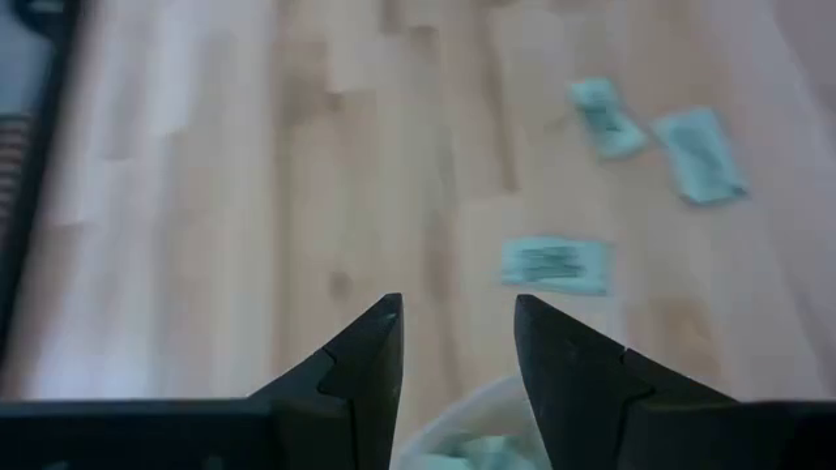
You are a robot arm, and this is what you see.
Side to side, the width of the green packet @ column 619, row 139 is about 3 cm.
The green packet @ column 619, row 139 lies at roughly 27 cm from the camera.
